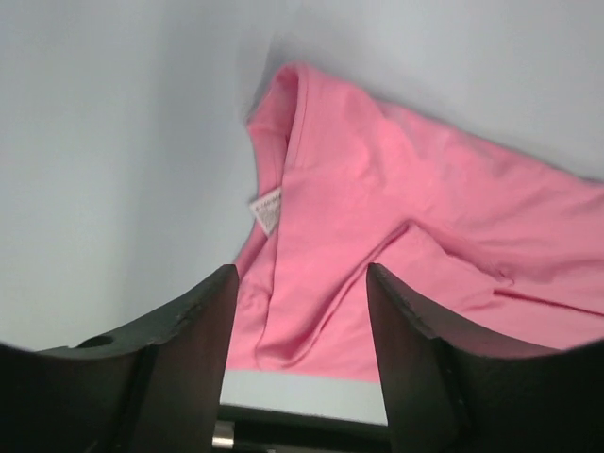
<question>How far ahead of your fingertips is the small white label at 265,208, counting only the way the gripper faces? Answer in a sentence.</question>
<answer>In the pointing direction, the distance still to close between the jaws and the small white label at 265,208 is 10.6 cm.</answer>
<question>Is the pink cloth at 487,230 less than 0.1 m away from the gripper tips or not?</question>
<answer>nope</answer>
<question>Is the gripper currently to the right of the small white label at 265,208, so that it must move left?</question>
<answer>yep</answer>
